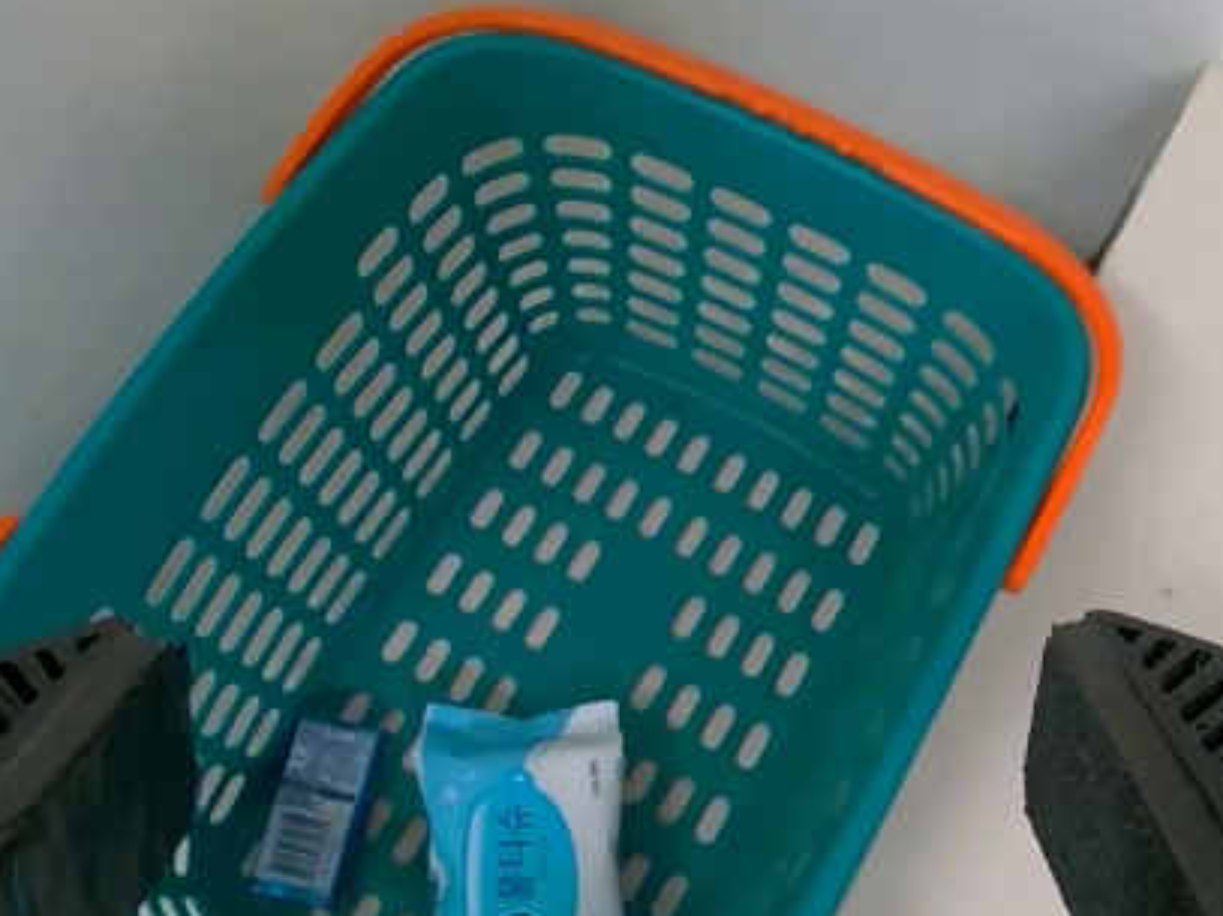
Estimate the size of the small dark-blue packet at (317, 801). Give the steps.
Physical size ≈ 7.5 cm
Endpoints: (282, 899), (346, 724)
Size in the image = √((346 − 282)² + (899 − 724)²) = 186 px
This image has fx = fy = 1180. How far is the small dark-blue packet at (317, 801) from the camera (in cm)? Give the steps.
Depth = focal length × physical size ÷ size in the image = 1180 × 7.5 ÷ 186 = 47.6 cm
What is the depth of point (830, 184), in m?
0.418
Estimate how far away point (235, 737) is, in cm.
48.0
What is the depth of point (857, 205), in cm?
41.8
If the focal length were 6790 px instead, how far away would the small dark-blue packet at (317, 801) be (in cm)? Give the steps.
Depth = focal length × physical size ÷ size in the image = 6790 × 7.5 ÷ 186 = 273.8 cm
